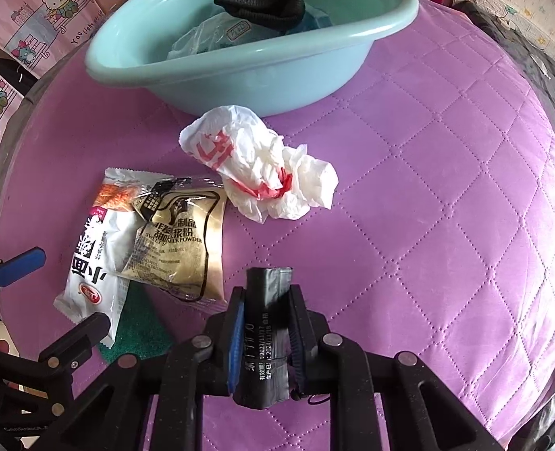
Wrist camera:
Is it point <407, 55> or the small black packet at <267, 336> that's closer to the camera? The small black packet at <267, 336>
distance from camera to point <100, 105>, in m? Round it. 0.22 m
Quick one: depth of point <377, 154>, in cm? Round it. 16 cm
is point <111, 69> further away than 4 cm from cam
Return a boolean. True
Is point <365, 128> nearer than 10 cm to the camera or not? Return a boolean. False
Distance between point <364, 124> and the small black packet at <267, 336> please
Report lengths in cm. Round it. 16 cm
